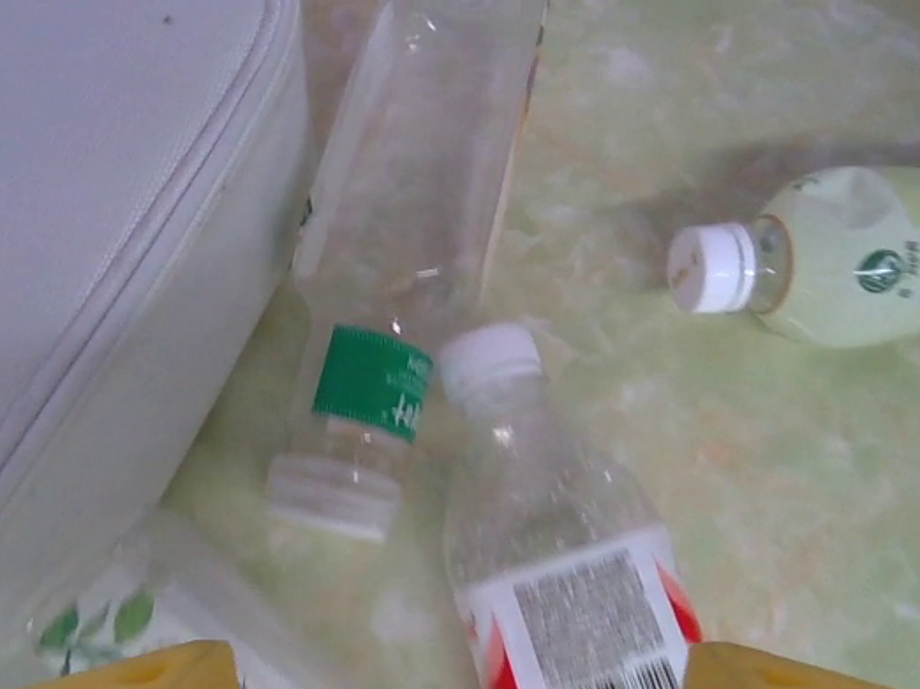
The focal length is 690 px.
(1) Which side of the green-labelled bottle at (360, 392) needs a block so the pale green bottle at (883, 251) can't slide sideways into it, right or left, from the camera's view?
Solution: right
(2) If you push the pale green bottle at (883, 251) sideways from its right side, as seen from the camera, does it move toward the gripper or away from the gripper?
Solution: toward the gripper
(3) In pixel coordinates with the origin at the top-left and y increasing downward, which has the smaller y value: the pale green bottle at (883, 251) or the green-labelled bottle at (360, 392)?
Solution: the pale green bottle
